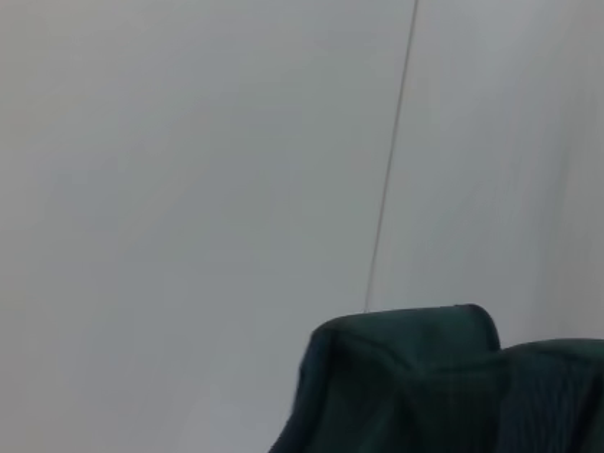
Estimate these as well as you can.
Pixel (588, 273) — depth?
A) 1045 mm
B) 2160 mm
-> A) 1045 mm
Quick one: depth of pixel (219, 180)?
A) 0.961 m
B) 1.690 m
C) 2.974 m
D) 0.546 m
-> D) 0.546 m
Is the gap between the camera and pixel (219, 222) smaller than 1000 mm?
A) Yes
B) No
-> A) Yes
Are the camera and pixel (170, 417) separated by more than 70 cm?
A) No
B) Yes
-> A) No
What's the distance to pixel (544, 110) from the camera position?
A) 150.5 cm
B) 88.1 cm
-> B) 88.1 cm
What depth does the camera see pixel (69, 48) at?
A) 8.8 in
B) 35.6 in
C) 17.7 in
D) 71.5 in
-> C) 17.7 in
